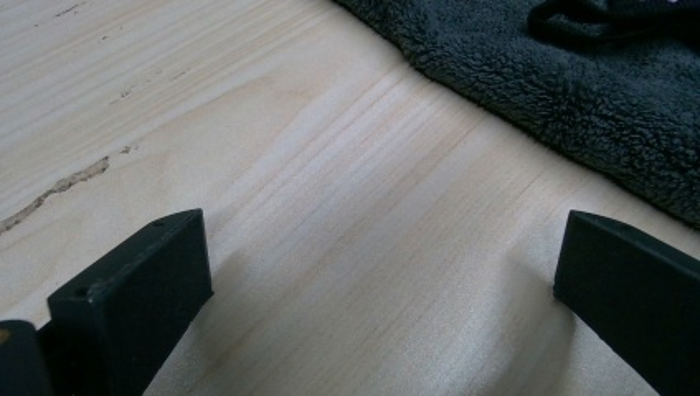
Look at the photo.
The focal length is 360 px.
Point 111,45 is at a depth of 140 millimetres.
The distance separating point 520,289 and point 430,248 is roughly 27 millimetres.
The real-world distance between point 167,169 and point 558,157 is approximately 127 millimetres.
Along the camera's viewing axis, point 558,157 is 117 millimetres out.
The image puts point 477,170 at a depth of 114 millimetres.
